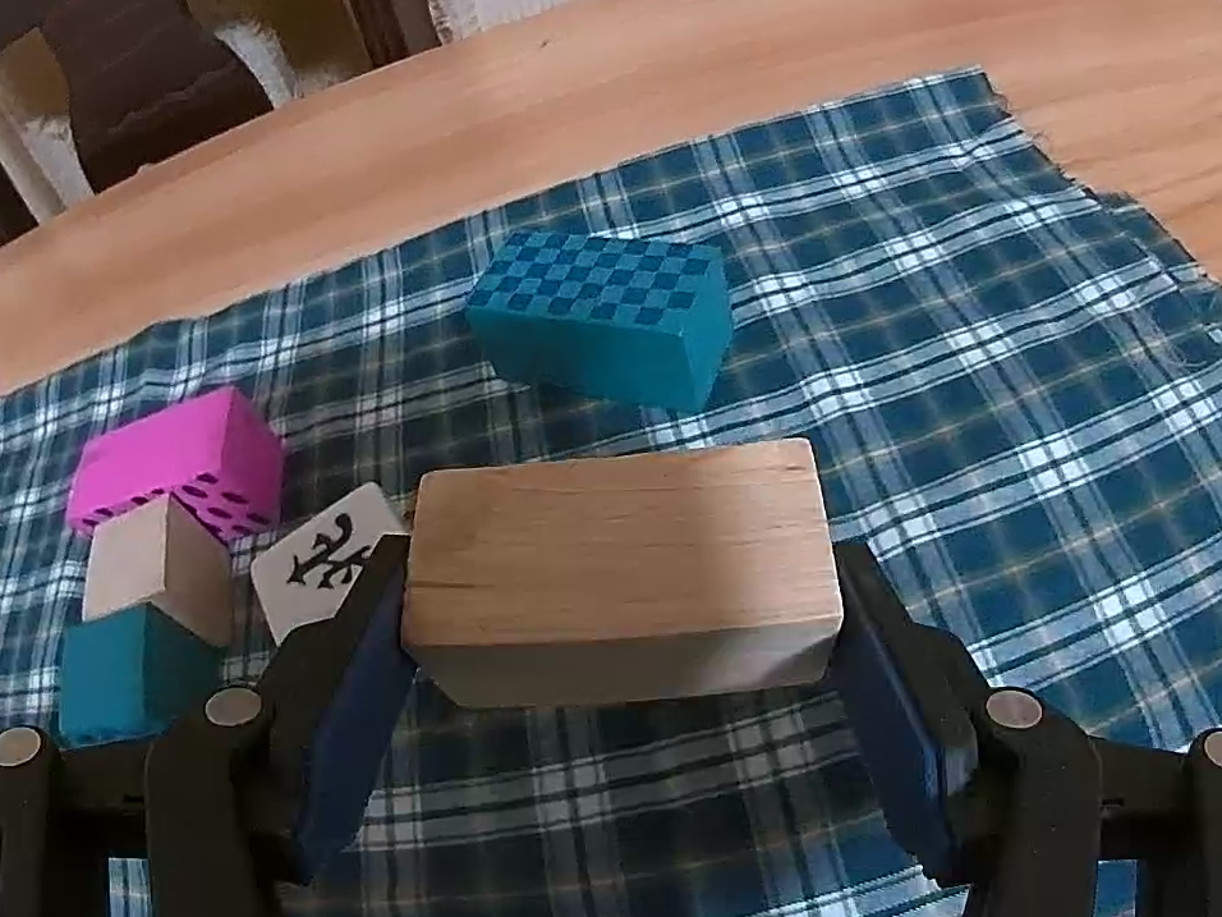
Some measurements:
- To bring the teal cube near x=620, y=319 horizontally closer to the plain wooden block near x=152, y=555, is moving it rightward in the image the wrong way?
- Yes
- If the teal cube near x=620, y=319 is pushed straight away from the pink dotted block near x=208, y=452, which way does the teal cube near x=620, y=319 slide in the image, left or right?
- Right
